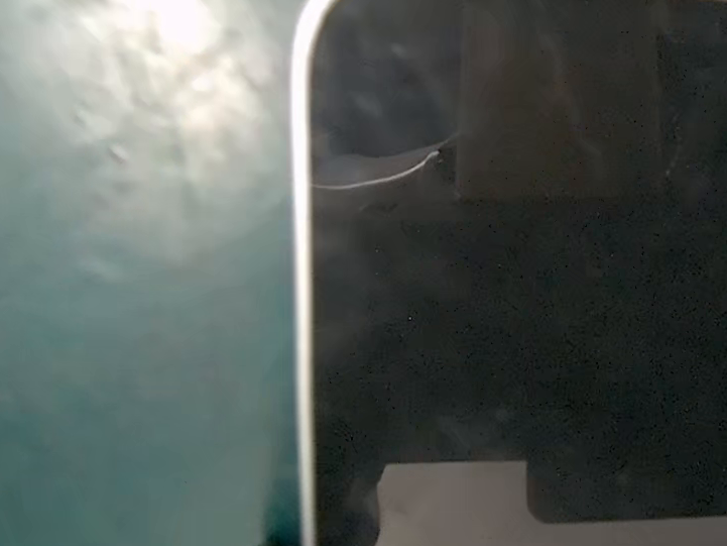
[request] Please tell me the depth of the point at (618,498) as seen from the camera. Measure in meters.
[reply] 0.082 m.
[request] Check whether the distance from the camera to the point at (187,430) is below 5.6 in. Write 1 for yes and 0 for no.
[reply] 1
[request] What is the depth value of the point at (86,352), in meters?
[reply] 0.100 m.
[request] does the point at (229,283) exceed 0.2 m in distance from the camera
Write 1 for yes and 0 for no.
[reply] 0
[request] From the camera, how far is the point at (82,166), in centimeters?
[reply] 8.9 cm.
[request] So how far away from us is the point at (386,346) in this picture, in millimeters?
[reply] 82 mm.
